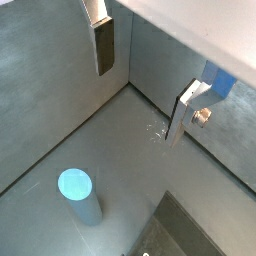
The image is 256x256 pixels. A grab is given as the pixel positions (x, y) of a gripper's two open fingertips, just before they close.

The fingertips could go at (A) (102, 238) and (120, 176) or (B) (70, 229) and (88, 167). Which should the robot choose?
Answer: B

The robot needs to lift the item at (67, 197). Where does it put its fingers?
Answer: [[57, 211], [102, 180]]

